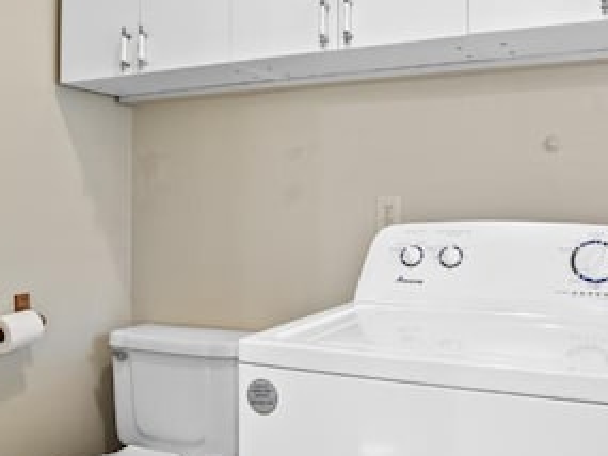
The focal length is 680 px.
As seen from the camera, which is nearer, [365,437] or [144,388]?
[365,437]

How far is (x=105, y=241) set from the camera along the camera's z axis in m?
2.39

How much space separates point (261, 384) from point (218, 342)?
0.79 meters

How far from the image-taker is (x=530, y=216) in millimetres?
1848

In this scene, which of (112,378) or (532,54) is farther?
(112,378)

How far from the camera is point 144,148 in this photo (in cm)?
246

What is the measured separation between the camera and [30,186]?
82.8 inches

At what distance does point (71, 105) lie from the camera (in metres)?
2.24

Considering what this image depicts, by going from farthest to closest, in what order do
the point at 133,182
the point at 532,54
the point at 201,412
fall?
the point at 133,182 → the point at 201,412 → the point at 532,54

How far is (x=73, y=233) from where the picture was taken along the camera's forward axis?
2.26m

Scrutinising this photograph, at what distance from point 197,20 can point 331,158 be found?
0.59 metres

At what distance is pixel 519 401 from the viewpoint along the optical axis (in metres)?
1.12

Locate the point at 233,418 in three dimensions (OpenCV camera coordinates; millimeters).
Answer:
(-213, 569, 2063)

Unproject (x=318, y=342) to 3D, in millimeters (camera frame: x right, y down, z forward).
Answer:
(28, 222, 1347)

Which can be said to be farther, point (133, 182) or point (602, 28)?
point (133, 182)

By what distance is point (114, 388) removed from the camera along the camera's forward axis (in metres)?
2.37

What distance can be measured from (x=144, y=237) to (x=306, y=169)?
711 millimetres

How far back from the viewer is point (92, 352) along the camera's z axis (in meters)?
2.36

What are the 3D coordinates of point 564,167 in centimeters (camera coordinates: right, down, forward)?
(69, -16, 181)

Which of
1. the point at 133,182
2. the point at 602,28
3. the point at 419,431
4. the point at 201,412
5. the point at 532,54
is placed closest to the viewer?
the point at 419,431

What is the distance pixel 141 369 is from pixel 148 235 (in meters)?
0.51

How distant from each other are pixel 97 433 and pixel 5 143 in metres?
1.06

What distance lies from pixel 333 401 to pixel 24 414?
50.7 inches
